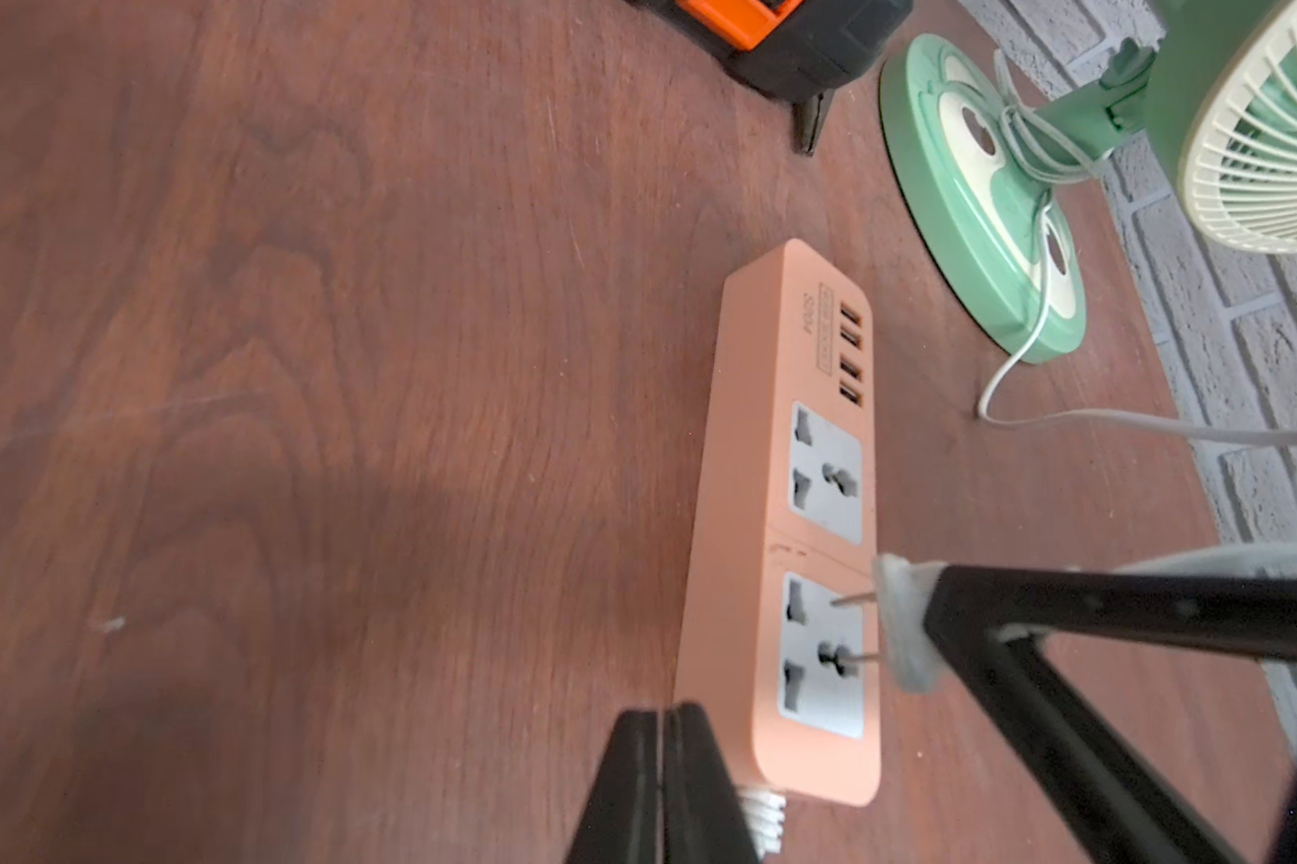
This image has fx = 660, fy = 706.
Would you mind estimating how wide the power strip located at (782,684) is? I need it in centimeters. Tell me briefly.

Around 5.4 cm across.

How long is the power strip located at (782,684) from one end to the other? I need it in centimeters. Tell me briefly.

I'd put the power strip located at (782,684) at 14.2 cm.

